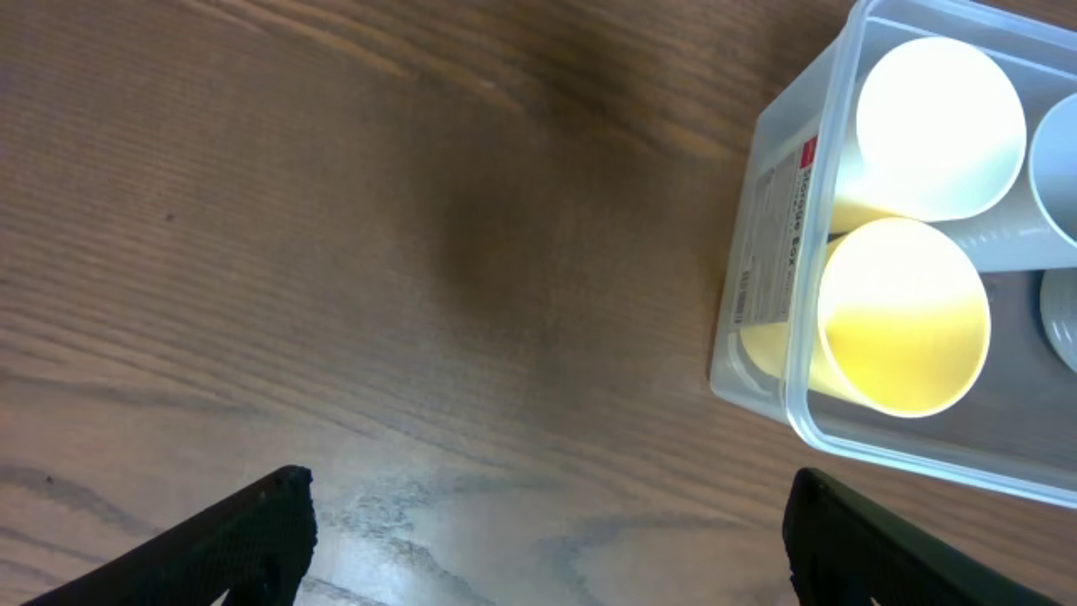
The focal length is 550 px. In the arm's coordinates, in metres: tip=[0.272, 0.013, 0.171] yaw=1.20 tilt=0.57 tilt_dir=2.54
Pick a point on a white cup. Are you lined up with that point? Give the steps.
White cup: pixel (936, 133)
Where the gripper would land: (487, 406)
Error right in the image ≈ 0.177 m
Error up in the image ≈ 0.118 m
Image right, in the arm's axes = (cos(yaw), sin(yaw)) = (cos(1.20), sin(1.20)) = (0.362, 0.932)
Image up, in the arm's axes = (-sin(yaw), cos(yaw)) = (-0.932, 0.362)
Move = error right × image right + error up × image up = 0.177 × (0.362, 0.932) + 0.118 × (-0.932, 0.362) = (-0.046, 0.208) m
Target = tip + move = (0.272, 0.013) + (-0.046, 0.208) = (0.226, 0.221) m
Length of the move = √((-0.046)² + 0.208²) = 0.213 m
Lined up (within 0.02 m)? 0.213 ≥ 0.02, so no
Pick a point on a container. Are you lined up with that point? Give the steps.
Container: pixel (997, 445)
Where the gripper would land: (487, 406)
Error right in the image ≈ 0.291 m
Error up in the image ≈ -0.023 m
Image right, in the arm's axes = (cos(yaw), sin(yaw)) = (cos(1.20), sin(1.20)) = (0.362, 0.932)
Image up, in the arm's axes = (-sin(yaw), cos(yaw)) = (-0.932, 0.362)
Move = error right × image right + error up × image up = 0.291 × (0.362, 0.932) + (-0.023) × (-0.932, 0.362) = (0.127, 0.263) m
Target = tip + move = (0.272, 0.013) + (0.127, 0.263) = (0.399, 0.276) m
Length of the move = √(0.127² + 0.263²) = 0.292 m
Lined up (within 0.02 m)? 0.292 ≥ 0.02, so no
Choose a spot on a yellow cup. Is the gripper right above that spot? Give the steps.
Yellow cup: pixel (902, 330)
Where the gripper would land: (487, 406)
Error right in the image ≈ 0.180 m
Error up in the image ≈ 0.038 m
Image right, in the arm's axes = (cos(yaw), sin(yaw)) = (cos(1.20), sin(1.20)) = (0.362, 0.932)
Image up, in the arm's axes = (-sin(yaw), cos(yaw)) = (-0.932, 0.362)
Move = error right × image right + error up × image up = 0.180 × (0.362, 0.932) + 0.038 × (-0.932, 0.362) = (0.030, 0.182) m
Target = tip + move = (0.272, 0.013) + (0.030, 0.182) = (0.302, 0.195) m
Length of the move = √(0.030² + 0.182²) = 0.184 m
Lined up (within 0.02 m)? 0.184 ≥ 0.02, so no
